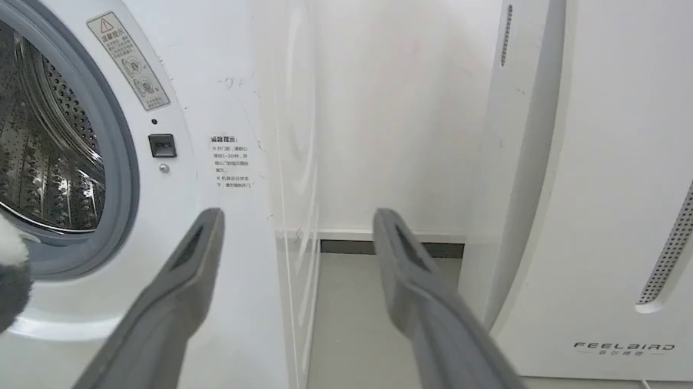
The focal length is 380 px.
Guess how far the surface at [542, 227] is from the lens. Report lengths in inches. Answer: 20.3 in, roughly.
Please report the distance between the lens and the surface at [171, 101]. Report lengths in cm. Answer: Approximately 30.5 cm.
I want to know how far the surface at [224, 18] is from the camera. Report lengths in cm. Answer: About 25.8 cm from the camera.
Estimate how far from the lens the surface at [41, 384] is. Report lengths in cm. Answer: I'd estimate 47.4 cm.
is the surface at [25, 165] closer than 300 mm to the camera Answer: No
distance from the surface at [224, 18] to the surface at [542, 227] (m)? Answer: That's roughly 0.451 m.
